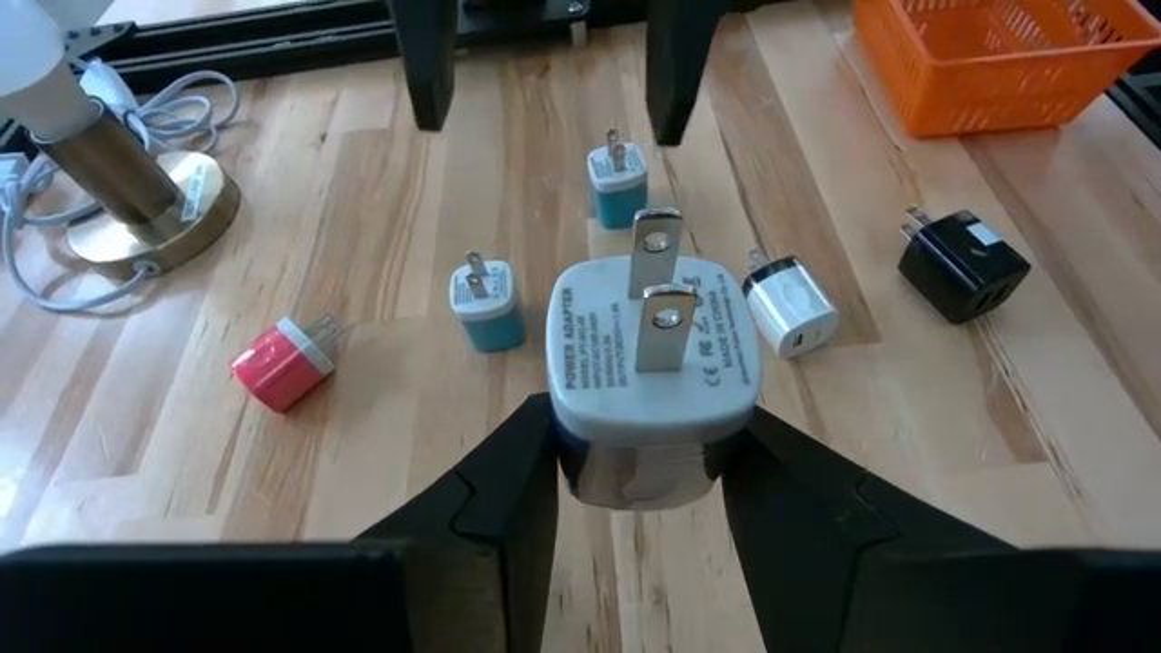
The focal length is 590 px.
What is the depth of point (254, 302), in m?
0.334
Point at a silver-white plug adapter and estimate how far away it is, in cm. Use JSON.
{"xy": [648, 354], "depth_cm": 7.5}
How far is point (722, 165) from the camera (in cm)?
35.1
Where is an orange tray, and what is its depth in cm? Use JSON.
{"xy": [991, 66], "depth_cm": 29.4}
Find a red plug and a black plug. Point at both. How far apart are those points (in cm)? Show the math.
Red plug: at (283, 356), depth ≈ 27.1 cm
Black plug: at (964, 263), depth ≈ 25.2 cm
Offset across the image ≈ 30.6 cm
Depth offset = 27.1 - 25.2 = 1.9 cm
Distance = √(offset across the image² + depth offset²) = √(30.6² + 1.9²) = 30.7 cm
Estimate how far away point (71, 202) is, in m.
0.397
